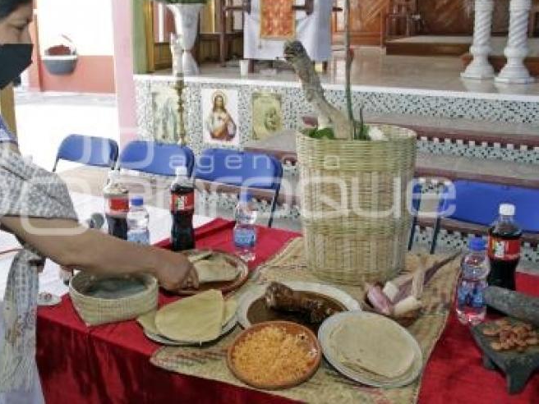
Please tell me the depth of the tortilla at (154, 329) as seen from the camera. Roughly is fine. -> 2.42 m
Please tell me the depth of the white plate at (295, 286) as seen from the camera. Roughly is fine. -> 2.61 m
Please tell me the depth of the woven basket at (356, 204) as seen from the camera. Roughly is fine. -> 2.56 m
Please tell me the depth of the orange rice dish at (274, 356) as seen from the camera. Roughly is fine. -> 2.27 m
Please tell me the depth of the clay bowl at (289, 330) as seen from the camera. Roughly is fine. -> 2.36 m
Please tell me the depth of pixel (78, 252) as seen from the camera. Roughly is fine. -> 2.24 m
